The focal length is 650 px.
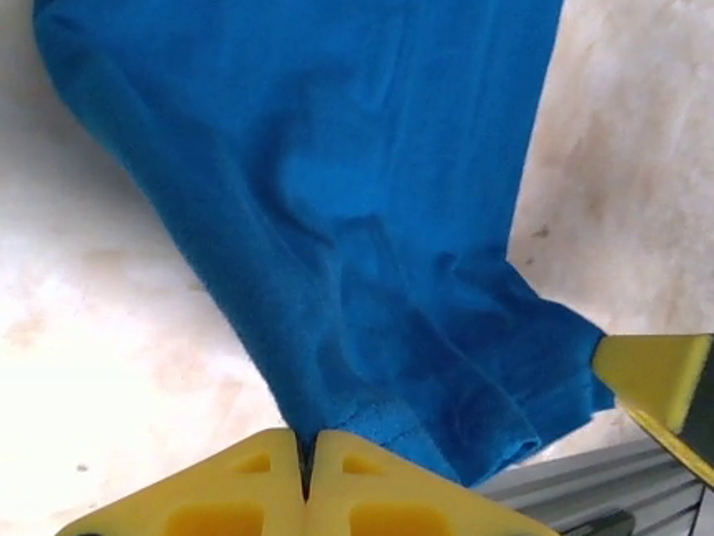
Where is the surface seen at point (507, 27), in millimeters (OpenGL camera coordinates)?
(60, 97, -261)

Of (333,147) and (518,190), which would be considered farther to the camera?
(518,190)

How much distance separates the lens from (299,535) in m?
0.07

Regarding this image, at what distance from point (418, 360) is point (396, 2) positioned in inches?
4.93

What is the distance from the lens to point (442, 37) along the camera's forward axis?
0.23 m

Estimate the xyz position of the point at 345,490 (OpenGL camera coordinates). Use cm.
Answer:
(-0.1, -2.5, -7.5)

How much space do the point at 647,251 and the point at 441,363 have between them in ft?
0.83

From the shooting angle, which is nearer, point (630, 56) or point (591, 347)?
point (591, 347)

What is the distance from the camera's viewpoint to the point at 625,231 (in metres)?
0.40

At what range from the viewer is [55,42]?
0.456 feet

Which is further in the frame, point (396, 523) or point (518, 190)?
point (518, 190)

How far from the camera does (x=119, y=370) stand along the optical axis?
0.583ft

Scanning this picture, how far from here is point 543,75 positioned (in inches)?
11.23

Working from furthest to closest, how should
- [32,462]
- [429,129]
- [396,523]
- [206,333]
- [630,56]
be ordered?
[630,56] > [429,129] > [206,333] > [32,462] > [396,523]

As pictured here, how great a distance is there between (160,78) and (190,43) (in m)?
0.01

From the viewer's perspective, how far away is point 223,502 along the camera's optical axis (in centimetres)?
7.2

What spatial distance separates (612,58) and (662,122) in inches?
3.39

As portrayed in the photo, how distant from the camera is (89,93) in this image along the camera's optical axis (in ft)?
0.46

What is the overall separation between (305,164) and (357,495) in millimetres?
135

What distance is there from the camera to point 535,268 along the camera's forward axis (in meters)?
0.33

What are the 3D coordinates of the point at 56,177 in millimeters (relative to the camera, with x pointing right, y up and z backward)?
(-73, 22, -151)

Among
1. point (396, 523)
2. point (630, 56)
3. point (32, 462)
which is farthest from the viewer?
point (630, 56)

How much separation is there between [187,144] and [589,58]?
0.797 ft
